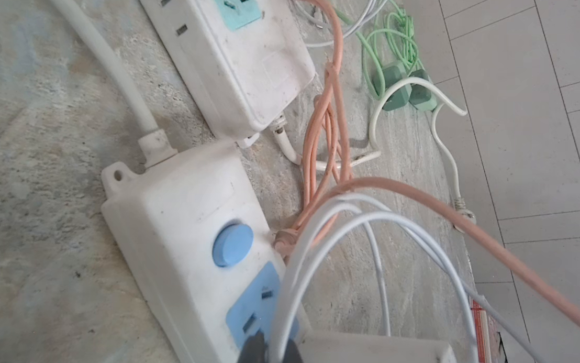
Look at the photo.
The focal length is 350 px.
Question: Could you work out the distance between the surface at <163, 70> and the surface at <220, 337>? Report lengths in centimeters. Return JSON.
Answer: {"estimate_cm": 11.0}

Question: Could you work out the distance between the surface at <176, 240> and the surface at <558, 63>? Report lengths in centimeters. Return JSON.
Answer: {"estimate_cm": 64.9}

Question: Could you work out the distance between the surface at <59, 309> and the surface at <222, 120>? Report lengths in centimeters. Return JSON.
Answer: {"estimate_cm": 9.5}

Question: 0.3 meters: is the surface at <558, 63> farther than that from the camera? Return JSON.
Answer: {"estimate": true}

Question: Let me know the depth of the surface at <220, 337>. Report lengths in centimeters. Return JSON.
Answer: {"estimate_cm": 12.5}

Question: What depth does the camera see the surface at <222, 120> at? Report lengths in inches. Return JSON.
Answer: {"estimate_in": 6.5}

